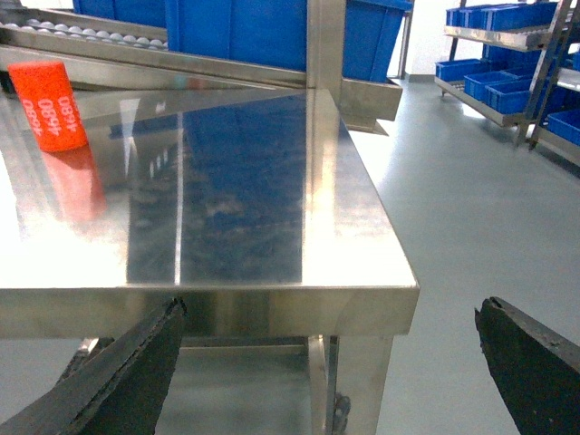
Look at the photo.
### What depth does the camera see the capacitor at pixel (48, 104) at? Reply in plain English.
The camera's distance to the capacitor at pixel (48, 104) comes out to 35.6 centimeters.

### Compute the depth of pixel (156, 415) in camera coordinates. Reply in plain English.
Pixel (156, 415) lies at roughly 8.8 centimeters from the camera.

### So how far away from us is pixel (60, 412) in this picture? Reply in plain English.
Along the camera's viewing axis, pixel (60, 412) is 6.2 centimeters out.

### What is the distance between pixel (312, 62) and pixel (158, 39), measured point to point? Reply in plain English.
The distance from pixel (312, 62) to pixel (158, 39) is 63.5 centimeters.

